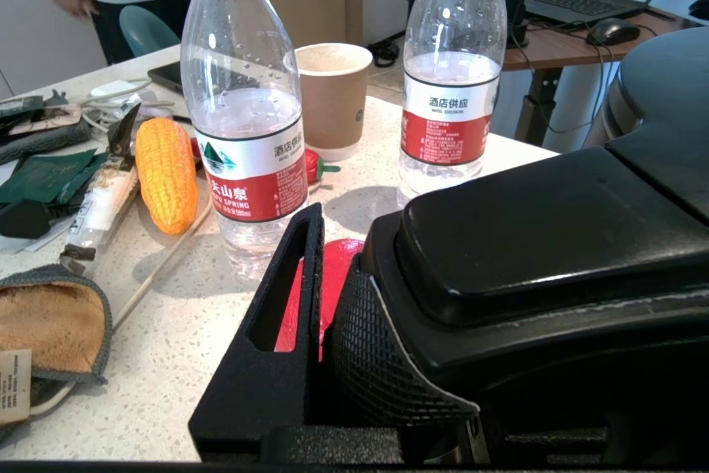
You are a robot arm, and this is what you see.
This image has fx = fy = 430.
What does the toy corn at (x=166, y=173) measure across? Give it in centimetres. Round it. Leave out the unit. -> 5
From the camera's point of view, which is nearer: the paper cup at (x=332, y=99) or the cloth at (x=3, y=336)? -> cloth
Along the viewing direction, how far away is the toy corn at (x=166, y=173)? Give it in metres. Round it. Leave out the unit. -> 0.34
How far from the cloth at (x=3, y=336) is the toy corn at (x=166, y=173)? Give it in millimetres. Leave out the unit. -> 162
